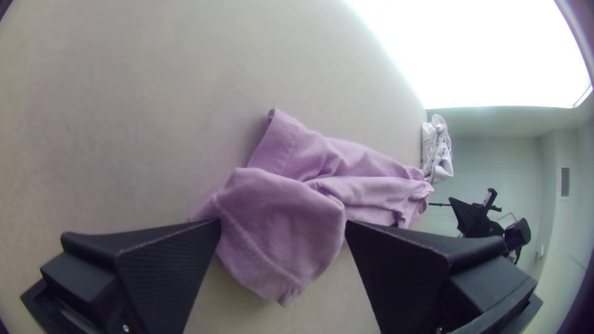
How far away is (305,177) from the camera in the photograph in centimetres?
15.5

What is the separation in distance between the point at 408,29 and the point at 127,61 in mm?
740

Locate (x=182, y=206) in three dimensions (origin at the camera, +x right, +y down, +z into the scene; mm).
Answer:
(-58, 20, 114)

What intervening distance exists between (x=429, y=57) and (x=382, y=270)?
0.87 meters

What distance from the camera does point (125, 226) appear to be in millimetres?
89

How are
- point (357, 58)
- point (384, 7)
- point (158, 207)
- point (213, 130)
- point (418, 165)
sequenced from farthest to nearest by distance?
point (418, 165)
point (384, 7)
point (357, 58)
point (213, 130)
point (158, 207)

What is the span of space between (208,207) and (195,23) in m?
0.12

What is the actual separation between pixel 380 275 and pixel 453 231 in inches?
78.96

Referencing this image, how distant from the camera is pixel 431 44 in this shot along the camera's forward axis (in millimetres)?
511

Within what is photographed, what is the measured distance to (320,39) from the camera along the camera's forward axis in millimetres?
210

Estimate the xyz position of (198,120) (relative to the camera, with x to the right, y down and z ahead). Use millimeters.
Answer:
(-51, -31, 120)

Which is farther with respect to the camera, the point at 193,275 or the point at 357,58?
the point at 357,58

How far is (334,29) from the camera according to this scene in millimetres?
235

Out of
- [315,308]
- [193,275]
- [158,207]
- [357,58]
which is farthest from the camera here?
[357,58]

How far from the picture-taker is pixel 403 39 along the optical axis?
53.0 centimetres

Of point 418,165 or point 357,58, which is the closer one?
point 357,58

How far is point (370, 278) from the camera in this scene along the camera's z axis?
7.9cm

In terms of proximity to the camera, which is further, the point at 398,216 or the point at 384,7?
the point at 384,7

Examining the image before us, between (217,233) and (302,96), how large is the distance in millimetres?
139

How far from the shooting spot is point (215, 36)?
0.12m

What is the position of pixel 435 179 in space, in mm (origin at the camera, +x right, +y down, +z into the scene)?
(501, 26, 568)

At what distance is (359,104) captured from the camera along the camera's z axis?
0.27m

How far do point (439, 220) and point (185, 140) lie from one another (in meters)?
2.04
